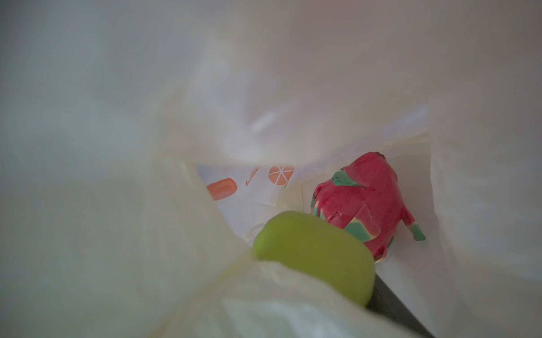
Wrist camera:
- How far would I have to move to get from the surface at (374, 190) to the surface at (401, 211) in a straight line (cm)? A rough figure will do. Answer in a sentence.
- The Euclidean distance from the surface at (374, 190) to the surface at (401, 211) measures 3 cm.
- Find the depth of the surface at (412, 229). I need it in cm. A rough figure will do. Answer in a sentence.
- The surface at (412, 229) lies at roughly 18 cm from the camera.
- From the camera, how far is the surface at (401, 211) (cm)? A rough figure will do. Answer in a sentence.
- In camera coordinates, the surface at (401, 211) has a depth of 17 cm.
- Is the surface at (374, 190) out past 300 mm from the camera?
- No
